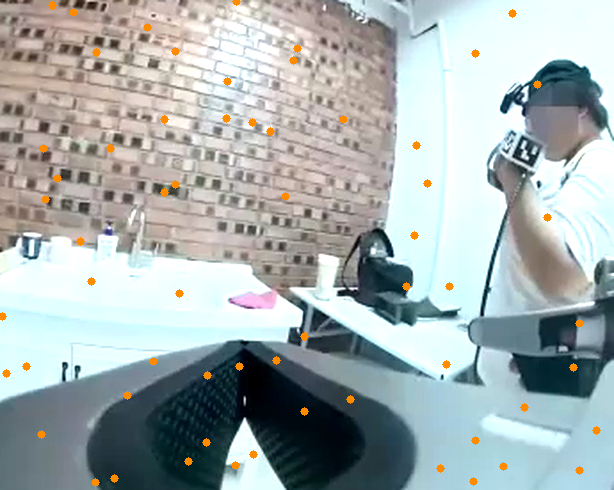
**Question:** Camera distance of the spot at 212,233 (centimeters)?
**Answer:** 113.6

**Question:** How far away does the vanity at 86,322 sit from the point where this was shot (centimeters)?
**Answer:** 53.6

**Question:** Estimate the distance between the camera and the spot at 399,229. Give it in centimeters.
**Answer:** 164.1

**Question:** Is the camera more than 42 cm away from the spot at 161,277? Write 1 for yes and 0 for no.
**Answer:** 1

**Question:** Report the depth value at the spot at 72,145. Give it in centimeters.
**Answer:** 74.8

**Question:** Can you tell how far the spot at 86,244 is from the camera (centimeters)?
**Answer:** 84.9

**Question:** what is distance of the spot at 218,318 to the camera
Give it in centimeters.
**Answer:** 69.1

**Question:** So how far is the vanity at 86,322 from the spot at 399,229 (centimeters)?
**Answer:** 159.6

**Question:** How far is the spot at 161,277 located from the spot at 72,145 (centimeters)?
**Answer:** 65.7

